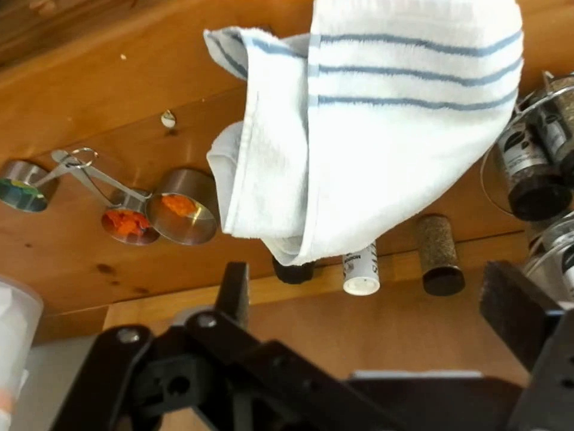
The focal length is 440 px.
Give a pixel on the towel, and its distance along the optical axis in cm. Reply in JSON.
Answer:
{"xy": [378, 149], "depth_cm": 35.5}

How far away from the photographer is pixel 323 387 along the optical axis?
83mm

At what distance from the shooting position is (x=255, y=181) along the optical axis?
351mm

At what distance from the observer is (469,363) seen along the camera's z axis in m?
0.51

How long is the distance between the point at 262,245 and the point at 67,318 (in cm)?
44.6

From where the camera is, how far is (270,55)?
1.086 ft

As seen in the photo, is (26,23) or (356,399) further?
(26,23)

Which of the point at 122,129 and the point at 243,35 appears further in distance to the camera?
the point at 122,129

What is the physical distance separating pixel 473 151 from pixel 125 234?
40.7 cm

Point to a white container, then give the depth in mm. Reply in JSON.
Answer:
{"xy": [361, 272], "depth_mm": 471}

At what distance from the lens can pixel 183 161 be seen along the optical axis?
1.572ft

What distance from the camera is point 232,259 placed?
0.63 metres

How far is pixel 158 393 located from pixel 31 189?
1.559 ft

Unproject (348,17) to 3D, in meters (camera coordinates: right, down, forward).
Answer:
(0.045, -0.146, 0.326)

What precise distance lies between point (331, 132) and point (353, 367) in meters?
0.34

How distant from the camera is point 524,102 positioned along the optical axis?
1.244 feet

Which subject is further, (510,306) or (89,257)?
(89,257)

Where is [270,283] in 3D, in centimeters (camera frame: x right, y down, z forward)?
(-2.5, 10.4, 66.7)

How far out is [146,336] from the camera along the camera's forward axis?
10.8cm
